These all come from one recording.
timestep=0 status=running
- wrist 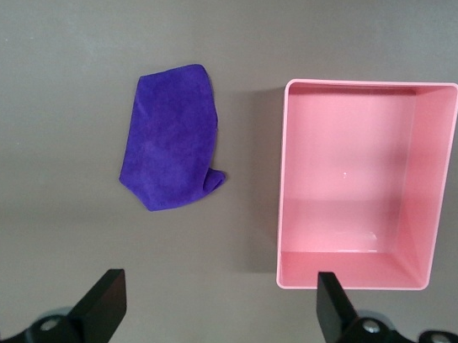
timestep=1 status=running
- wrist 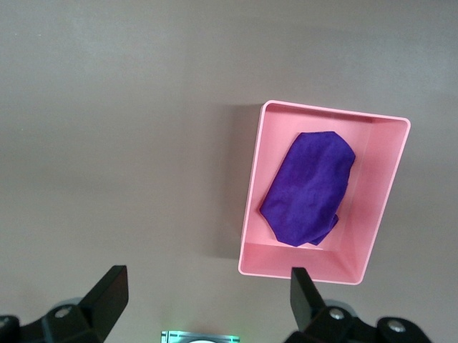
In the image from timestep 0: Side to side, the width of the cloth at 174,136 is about 15.7 cm.
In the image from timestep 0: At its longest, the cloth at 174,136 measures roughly 23.2 cm.
